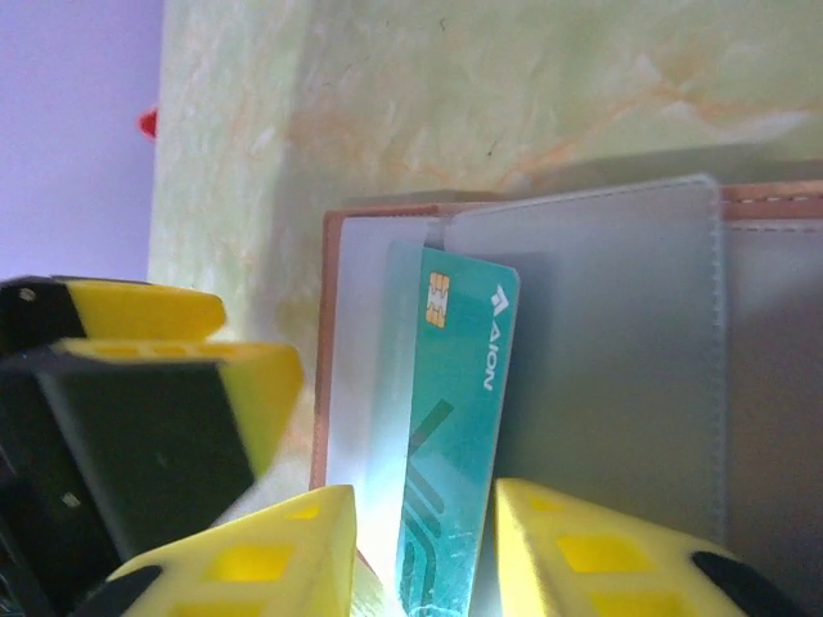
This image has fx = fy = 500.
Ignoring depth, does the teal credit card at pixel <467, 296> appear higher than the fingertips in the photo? yes
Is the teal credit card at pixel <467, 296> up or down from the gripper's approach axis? up
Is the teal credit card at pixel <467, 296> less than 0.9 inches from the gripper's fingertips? no
